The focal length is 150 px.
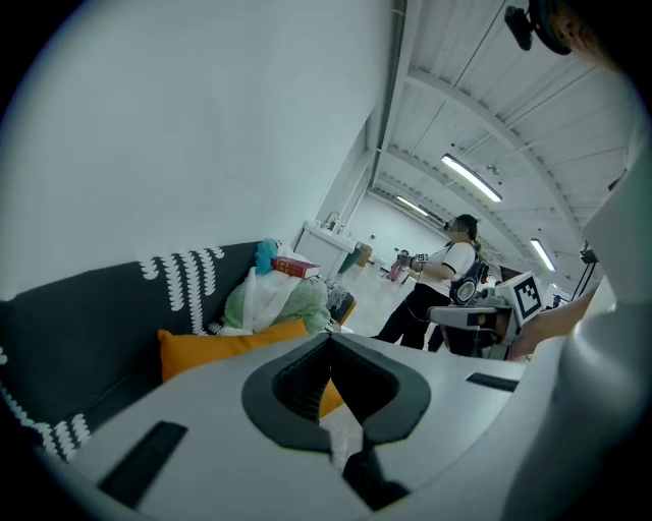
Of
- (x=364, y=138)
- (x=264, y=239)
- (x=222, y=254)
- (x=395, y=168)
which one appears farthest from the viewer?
(x=395, y=168)

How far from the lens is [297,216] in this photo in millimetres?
1128

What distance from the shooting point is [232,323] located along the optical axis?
1.743 ft

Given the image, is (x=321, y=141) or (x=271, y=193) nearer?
(x=271, y=193)

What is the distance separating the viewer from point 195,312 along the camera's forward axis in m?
0.423

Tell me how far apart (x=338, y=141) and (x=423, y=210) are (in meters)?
4.141

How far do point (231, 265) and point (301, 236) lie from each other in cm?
87.4

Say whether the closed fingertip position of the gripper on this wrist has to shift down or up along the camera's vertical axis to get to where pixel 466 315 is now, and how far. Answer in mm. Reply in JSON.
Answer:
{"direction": "down", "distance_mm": 25}

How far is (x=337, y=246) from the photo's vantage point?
4.369ft

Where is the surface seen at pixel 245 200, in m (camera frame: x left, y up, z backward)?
(0.330, 0.244, -0.551)

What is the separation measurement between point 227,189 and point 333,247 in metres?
0.994

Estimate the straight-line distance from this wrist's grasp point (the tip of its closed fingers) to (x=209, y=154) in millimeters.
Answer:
522

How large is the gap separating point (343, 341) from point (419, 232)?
5.117m

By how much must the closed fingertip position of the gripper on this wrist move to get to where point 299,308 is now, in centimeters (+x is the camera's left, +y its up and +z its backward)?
(13.0, -15.2, -53.0)

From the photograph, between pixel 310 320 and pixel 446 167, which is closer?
pixel 310 320

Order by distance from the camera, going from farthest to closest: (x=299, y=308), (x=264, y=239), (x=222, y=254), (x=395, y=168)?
(x=395, y=168)
(x=264, y=239)
(x=299, y=308)
(x=222, y=254)

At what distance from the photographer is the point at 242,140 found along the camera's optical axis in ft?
1.250

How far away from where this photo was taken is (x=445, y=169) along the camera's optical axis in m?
2.270

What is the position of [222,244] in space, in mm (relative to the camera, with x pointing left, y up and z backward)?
(422, 68, -549)

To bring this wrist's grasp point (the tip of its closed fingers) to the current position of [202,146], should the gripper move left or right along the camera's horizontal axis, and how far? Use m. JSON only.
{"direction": "left", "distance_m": 0.333}

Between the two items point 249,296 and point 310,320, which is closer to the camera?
point 249,296

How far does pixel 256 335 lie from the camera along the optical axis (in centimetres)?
43.7

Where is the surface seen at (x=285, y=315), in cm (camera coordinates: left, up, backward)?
(17.5, -23.1, -61.6)

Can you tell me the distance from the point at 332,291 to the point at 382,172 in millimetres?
4388

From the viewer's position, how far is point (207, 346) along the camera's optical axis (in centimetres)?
32.3

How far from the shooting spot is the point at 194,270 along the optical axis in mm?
406

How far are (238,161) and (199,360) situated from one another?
604mm
